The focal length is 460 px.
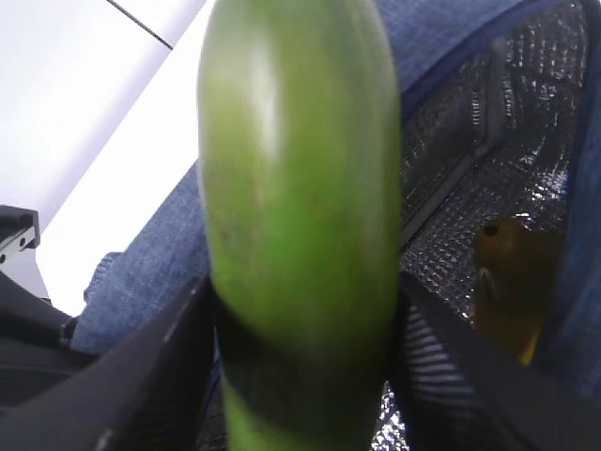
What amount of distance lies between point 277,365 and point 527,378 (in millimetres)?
47

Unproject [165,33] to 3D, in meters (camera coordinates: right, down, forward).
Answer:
(-0.181, -0.231, 0.612)

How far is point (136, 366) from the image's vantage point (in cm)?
7.7

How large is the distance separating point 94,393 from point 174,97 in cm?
54.7

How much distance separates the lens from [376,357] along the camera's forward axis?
0.332ft

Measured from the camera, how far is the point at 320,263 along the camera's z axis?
86 mm

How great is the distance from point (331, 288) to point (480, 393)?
0.031 metres

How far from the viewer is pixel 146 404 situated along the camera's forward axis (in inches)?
2.80

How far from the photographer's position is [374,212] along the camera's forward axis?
0.286ft

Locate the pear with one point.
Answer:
(503, 269)

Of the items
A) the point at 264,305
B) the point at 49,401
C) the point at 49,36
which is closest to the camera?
the point at 49,401

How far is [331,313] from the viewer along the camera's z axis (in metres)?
0.090

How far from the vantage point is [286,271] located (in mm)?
87

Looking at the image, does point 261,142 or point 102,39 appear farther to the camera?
point 102,39

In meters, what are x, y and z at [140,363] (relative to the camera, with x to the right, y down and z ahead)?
(-0.027, 0.026, 0.078)

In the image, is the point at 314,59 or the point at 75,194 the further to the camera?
the point at 75,194

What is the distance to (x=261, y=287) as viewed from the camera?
89mm

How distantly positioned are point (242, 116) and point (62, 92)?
1.992 ft
